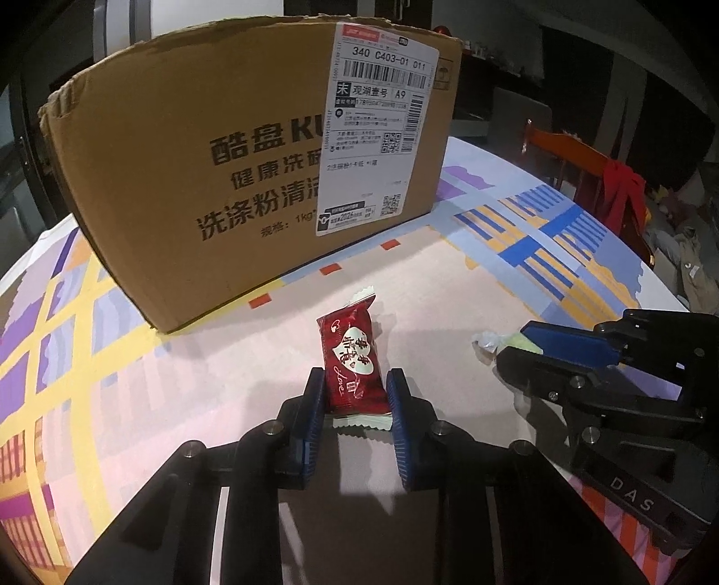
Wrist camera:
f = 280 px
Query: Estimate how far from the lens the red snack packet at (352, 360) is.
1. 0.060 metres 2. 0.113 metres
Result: 2.
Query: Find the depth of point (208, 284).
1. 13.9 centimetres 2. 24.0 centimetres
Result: 1.
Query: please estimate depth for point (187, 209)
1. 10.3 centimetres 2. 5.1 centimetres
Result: 1.
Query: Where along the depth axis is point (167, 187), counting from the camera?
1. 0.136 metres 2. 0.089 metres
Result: 2.
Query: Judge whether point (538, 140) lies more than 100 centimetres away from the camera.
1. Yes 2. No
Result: 2.
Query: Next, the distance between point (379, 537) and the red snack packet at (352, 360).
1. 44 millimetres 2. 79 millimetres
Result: 2.
